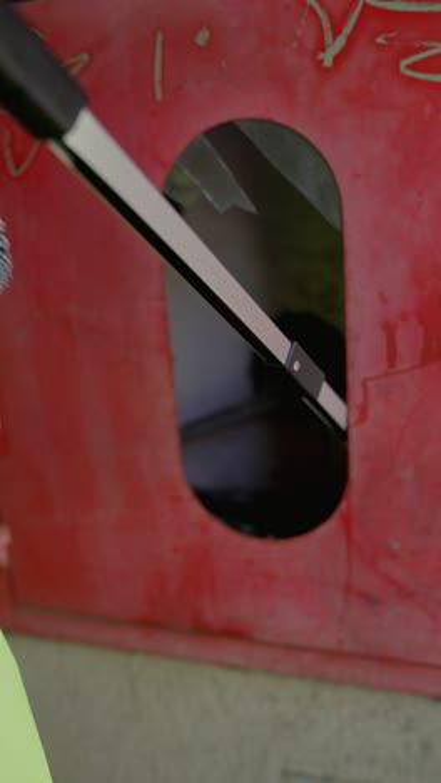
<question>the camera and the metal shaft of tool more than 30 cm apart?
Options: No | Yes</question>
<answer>Yes</answer>
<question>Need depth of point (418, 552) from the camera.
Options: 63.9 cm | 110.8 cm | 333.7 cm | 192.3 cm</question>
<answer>110.8 cm</answer>
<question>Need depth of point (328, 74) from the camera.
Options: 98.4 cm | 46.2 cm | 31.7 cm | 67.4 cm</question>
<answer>98.4 cm</answer>
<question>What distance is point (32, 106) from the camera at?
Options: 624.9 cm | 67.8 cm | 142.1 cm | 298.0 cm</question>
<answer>67.8 cm</answer>
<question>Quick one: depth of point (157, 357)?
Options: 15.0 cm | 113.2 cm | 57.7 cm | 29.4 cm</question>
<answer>113.2 cm</answer>
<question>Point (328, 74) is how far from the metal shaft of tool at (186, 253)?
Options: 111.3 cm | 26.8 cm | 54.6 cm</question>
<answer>26.8 cm</answer>
